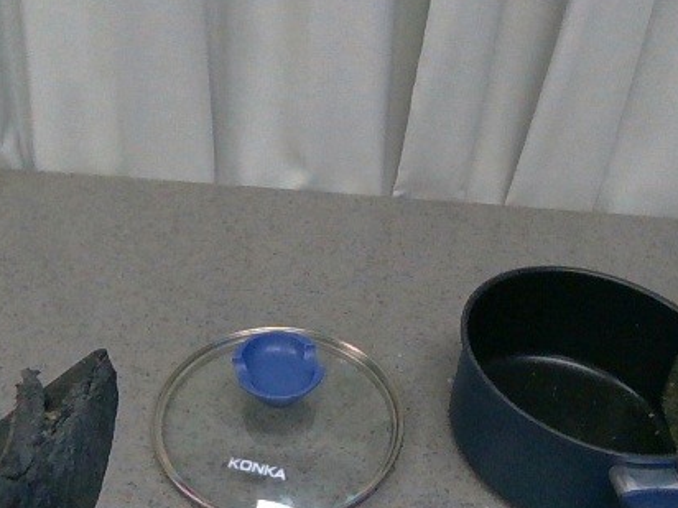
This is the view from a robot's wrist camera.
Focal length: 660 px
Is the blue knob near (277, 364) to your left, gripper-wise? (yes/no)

yes

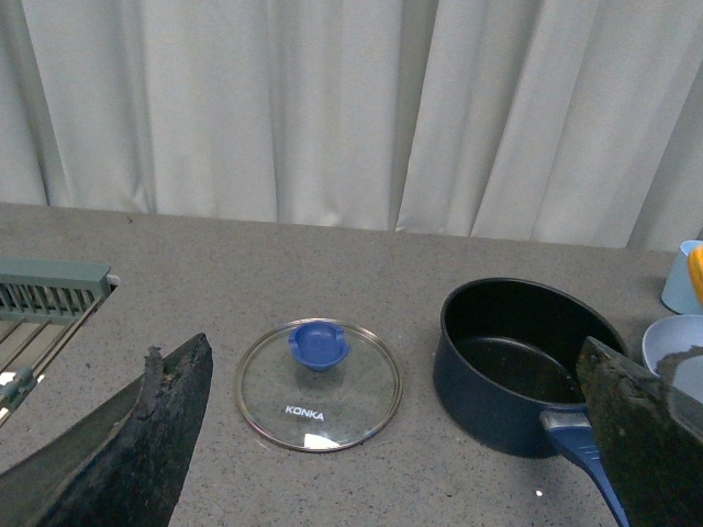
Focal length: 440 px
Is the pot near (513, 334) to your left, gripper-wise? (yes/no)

no

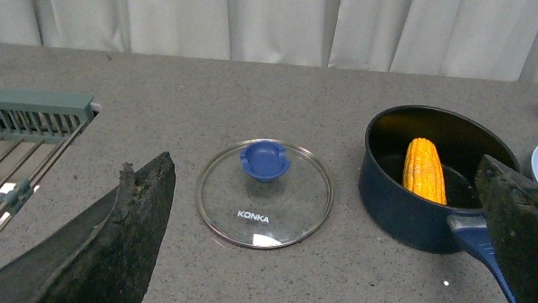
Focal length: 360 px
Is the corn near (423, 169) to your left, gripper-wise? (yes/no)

no

